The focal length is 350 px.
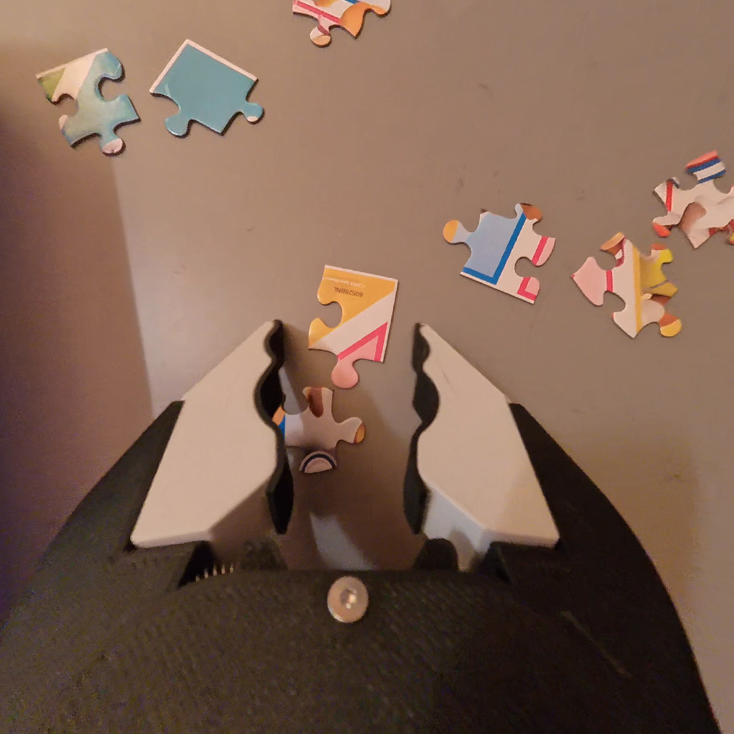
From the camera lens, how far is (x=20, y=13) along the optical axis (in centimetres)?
15.5

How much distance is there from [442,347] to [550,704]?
0.089 m

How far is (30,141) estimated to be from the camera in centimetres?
15.1

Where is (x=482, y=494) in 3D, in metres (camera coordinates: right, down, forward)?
(0.023, 0.025, 0.071)

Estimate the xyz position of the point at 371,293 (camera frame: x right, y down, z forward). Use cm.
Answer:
(0.1, -3.3, 15.5)

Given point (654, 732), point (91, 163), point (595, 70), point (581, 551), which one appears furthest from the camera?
point (595, 70)

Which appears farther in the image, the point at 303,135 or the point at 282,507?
the point at 303,135

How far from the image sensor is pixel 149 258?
0.150m

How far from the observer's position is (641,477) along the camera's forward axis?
156 mm

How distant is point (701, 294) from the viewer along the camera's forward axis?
0.165 meters

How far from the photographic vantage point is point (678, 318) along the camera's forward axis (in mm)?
164

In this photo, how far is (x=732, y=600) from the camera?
153 mm

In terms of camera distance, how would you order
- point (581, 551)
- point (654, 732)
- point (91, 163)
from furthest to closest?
point (91, 163) → point (581, 551) → point (654, 732)

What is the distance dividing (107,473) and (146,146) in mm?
156

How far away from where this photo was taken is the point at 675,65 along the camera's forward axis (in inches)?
6.89

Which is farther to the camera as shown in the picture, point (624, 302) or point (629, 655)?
point (624, 302)

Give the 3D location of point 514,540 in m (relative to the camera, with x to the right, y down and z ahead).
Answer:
(0.026, 0.031, 0.063)

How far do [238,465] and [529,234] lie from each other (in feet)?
0.519

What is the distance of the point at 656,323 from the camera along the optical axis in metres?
0.163

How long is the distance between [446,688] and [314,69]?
221 mm

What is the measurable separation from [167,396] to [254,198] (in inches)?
3.80

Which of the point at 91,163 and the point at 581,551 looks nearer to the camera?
the point at 581,551

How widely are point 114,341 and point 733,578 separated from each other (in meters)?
0.283
